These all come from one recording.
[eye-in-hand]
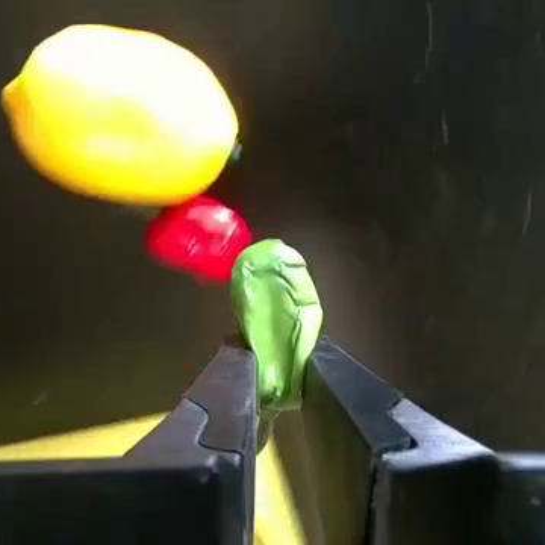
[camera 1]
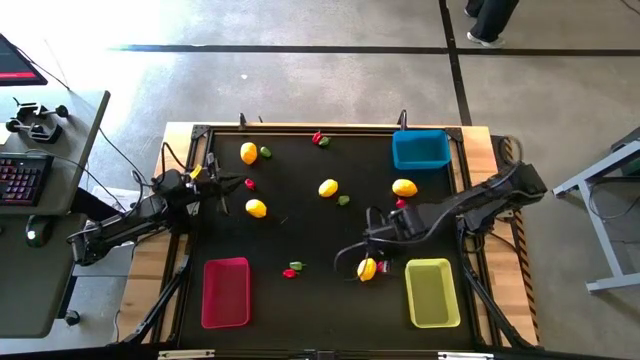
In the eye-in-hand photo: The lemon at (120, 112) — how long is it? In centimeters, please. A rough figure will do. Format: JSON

{"result_cm": 7}

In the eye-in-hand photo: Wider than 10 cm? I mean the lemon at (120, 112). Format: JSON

{"result": false}

